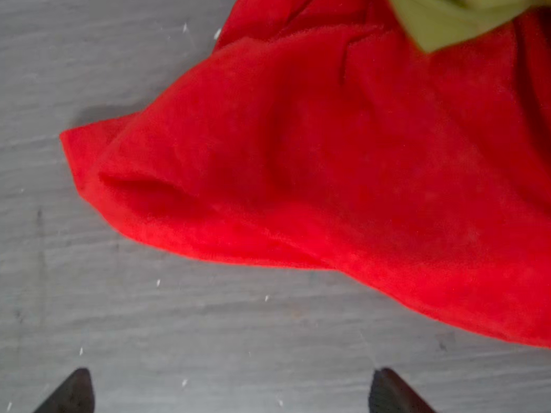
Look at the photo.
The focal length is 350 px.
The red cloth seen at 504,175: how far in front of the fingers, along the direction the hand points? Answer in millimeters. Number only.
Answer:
57
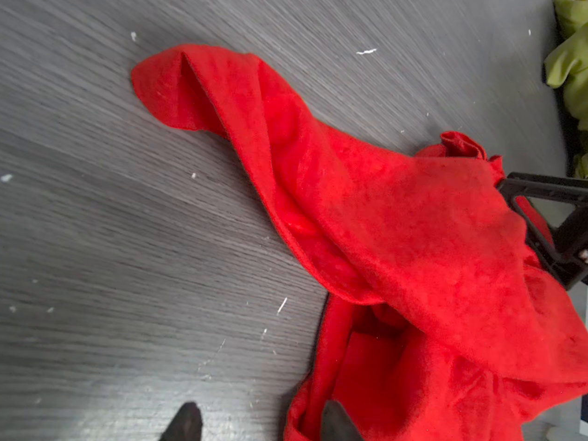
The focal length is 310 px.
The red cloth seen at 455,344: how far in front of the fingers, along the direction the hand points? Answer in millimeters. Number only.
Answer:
57
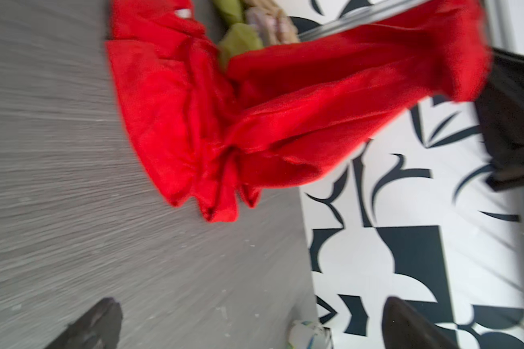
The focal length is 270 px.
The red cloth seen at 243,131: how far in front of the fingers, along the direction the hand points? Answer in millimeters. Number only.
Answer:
206
